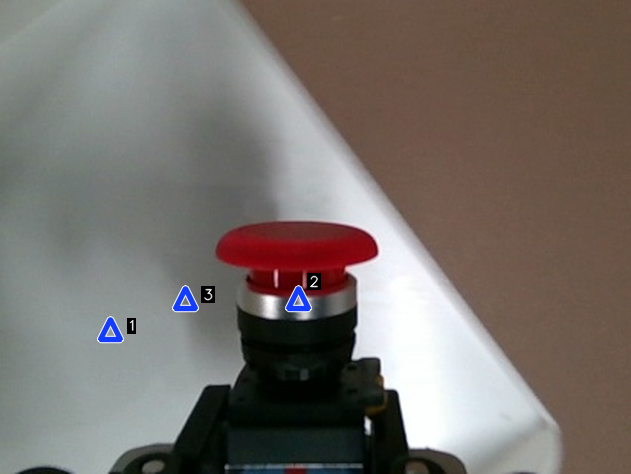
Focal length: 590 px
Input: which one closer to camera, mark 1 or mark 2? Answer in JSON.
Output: {"value": "mark 2"}
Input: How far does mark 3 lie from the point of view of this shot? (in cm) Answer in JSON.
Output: {"value_cm": 23.4}
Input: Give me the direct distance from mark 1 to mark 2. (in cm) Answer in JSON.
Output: {"value_cm": 12.8}
